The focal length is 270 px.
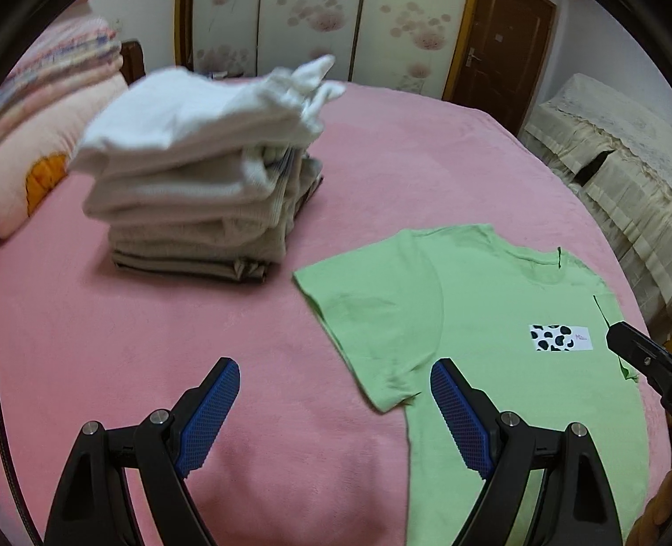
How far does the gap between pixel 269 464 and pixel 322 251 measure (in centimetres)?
22.3

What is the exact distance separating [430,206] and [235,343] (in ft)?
1.122

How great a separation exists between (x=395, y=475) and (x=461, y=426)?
0.131 m

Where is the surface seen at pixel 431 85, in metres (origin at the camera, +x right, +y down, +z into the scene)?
(0.711, -1.411, 1.588)

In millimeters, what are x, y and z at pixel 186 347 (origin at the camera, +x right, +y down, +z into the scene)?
(-136, 66, 213)

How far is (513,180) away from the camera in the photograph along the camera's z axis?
1.799 feet

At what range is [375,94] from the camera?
1.013m

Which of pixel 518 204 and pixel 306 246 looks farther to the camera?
pixel 518 204

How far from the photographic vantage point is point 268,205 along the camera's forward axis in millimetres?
219

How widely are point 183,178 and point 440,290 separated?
0.273m

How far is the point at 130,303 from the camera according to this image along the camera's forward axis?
23.2cm

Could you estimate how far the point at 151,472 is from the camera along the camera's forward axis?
0.137 feet

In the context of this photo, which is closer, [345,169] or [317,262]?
[317,262]

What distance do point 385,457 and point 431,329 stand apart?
12.6 centimetres

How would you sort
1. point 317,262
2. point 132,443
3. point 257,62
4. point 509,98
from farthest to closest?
point 509,98 > point 257,62 > point 317,262 > point 132,443

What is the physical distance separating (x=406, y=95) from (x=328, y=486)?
4.744 ft

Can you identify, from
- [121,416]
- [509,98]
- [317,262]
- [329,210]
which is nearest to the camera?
[121,416]

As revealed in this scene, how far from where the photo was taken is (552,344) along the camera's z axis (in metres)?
0.247

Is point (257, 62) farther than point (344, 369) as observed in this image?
Yes

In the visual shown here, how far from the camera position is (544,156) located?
1.245 m

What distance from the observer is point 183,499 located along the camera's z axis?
3.7 cm

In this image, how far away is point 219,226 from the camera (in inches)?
9.31

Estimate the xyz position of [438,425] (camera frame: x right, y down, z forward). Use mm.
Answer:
(85, 123, 185)
